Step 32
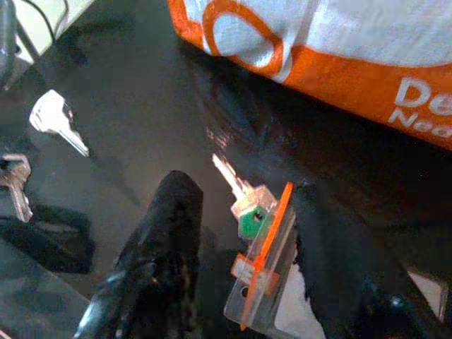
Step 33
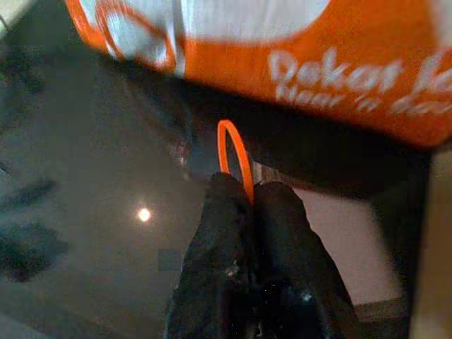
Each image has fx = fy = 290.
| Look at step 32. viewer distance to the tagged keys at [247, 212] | 15.7 cm |
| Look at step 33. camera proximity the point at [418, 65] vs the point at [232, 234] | the point at [232, 234] |
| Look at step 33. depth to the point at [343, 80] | 12.9 cm |
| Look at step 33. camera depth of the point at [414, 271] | 15.1 cm |
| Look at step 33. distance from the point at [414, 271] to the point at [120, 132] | 20.9 cm |
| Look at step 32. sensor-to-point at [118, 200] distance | 16.3 cm |
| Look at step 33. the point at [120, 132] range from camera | 21.8 cm |
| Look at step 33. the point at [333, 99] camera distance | 14.3 cm |
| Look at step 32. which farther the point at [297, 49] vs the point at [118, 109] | the point at [118, 109] |
